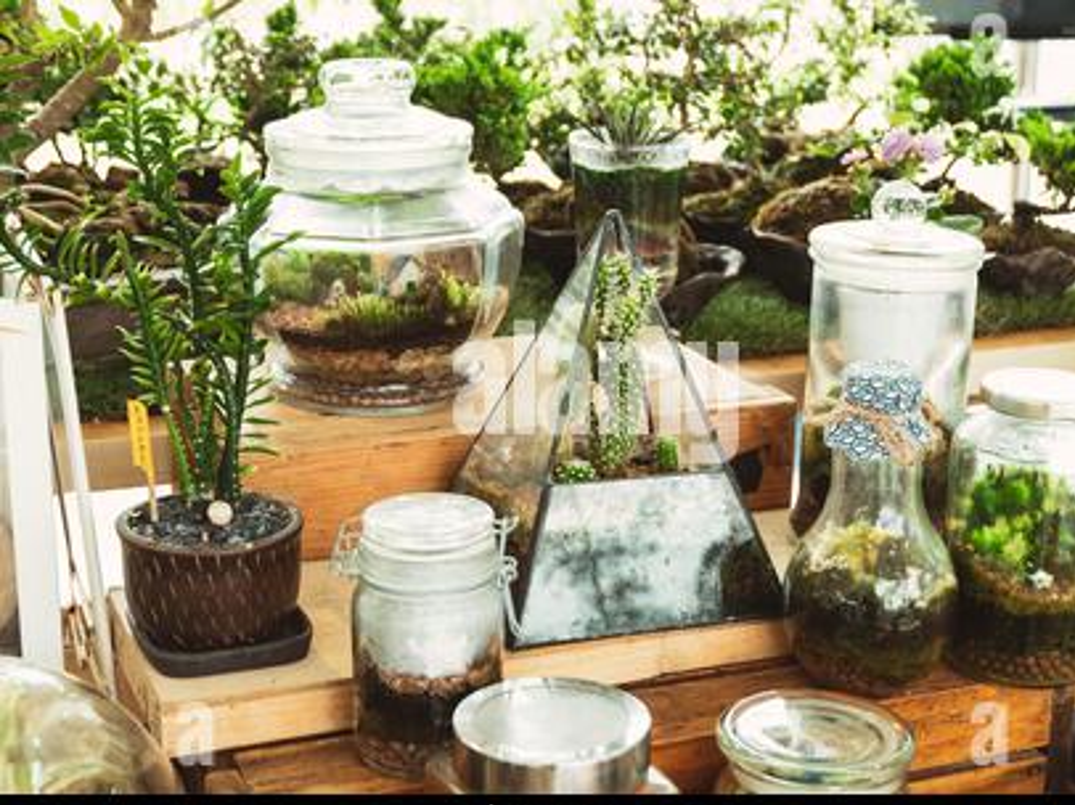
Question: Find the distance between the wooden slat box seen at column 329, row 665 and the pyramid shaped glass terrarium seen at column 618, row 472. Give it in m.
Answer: 0.201 m.

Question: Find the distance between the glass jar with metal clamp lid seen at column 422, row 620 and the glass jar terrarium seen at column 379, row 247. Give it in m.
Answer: 0.332 m.

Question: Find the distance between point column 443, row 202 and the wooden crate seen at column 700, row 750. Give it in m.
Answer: 0.427 m.

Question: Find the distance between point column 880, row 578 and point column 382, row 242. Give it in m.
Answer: 0.403 m.

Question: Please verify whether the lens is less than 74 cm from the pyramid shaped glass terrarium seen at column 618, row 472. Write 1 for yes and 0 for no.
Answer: 0

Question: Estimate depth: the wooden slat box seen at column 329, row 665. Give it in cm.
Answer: 148.4 cm.

